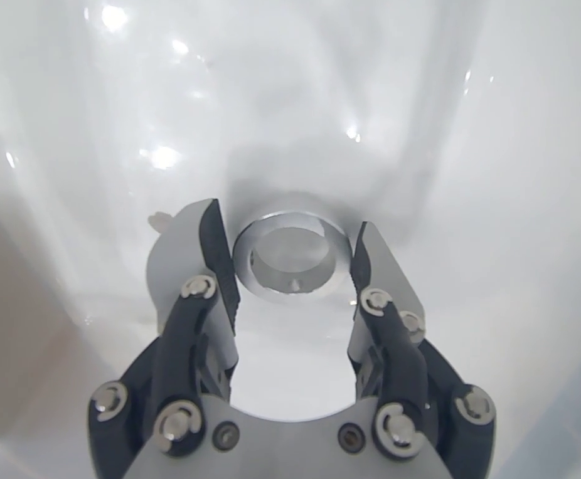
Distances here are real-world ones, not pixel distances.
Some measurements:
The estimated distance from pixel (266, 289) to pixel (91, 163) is 10cm.
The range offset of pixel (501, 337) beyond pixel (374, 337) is 10cm.
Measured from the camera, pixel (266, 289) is 14cm away.
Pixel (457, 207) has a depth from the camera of 14cm.
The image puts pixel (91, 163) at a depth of 13cm.
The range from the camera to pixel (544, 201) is 13cm.
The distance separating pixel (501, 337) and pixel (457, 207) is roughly 10cm.
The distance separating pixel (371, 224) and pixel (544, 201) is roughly 8cm.
